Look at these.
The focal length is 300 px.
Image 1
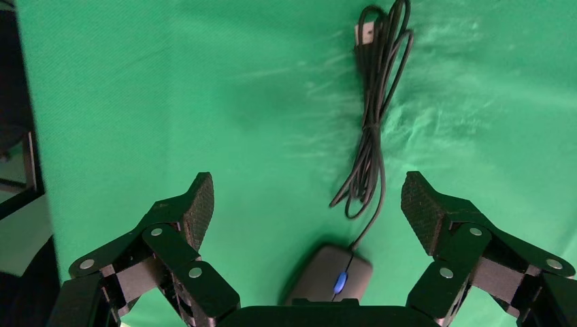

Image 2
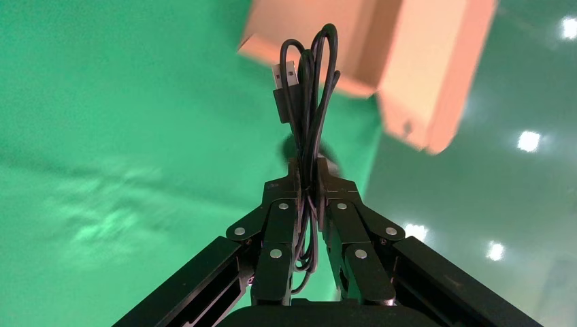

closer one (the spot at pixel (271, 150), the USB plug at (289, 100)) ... the USB plug at (289, 100)
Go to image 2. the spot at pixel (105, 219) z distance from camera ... 33.7 cm
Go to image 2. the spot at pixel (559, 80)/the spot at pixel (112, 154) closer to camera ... the spot at pixel (112, 154)
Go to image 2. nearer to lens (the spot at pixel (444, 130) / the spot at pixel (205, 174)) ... the spot at pixel (205, 174)
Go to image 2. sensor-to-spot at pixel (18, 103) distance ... 29.4 cm
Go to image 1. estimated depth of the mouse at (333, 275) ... 25.7 cm
